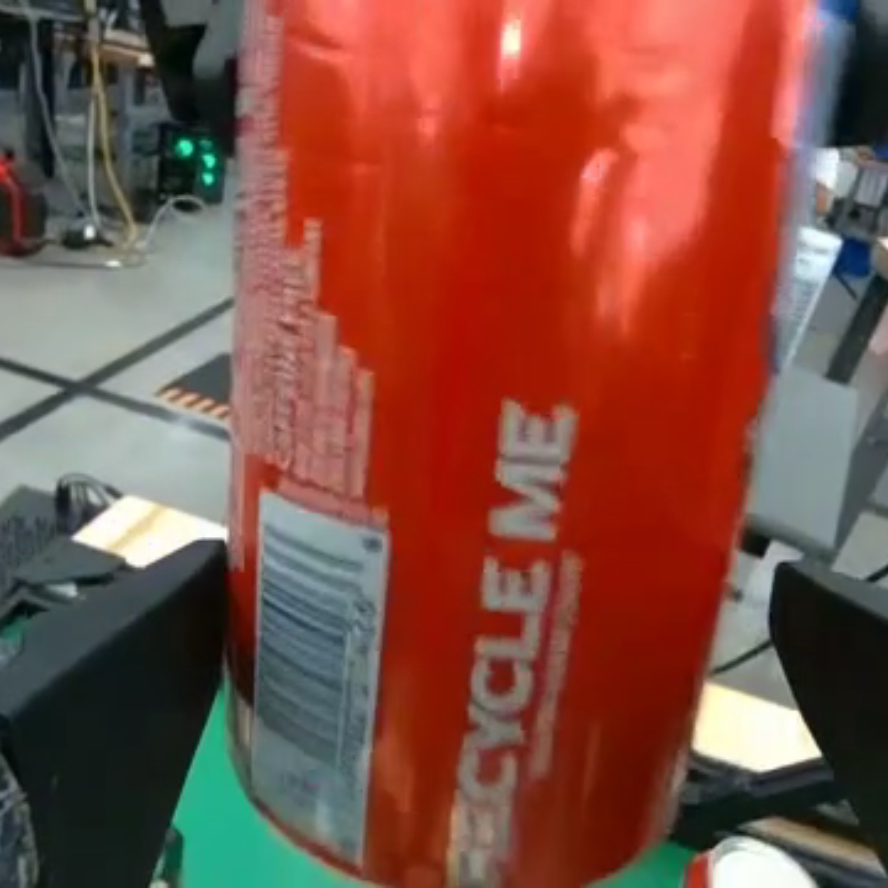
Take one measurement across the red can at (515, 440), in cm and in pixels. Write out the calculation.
Real size ≈ 5.1 cm
Endpoints: (234, 432), (747, 447)
Apparent size = sqrt((747 - 234)^2 + (447 - 432)^2) = 513 px
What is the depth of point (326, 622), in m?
0.078
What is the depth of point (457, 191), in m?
0.064
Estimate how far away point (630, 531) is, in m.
0.073
